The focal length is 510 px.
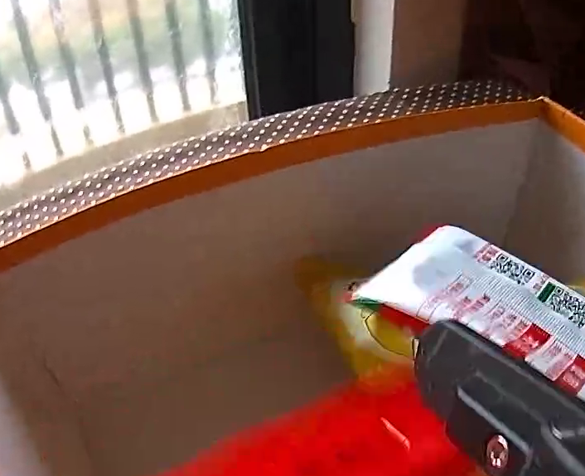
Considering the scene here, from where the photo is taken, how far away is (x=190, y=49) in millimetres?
588

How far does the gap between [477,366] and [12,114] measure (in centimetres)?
60.7

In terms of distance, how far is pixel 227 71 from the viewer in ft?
2.049

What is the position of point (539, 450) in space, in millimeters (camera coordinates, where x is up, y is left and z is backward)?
(-28, -35, -61)

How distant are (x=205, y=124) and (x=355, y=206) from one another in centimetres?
47.3

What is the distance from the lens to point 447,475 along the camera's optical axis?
9.1 centimetres

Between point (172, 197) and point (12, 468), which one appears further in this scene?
point (172, 197)

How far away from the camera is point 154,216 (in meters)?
0.192

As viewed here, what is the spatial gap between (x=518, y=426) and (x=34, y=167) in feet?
2.106

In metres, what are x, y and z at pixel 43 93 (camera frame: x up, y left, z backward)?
(0.184, 0.288, -0.540)

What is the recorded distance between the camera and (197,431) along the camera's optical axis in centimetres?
22.0

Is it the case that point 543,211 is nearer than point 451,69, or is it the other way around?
point 543,211

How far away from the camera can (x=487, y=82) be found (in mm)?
535

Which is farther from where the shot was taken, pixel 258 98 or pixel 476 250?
pixel 258 98

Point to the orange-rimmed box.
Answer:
[233,162]

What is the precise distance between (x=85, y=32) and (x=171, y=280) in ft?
1.455

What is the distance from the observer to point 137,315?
21.6cm

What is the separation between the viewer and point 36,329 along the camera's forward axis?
192mm
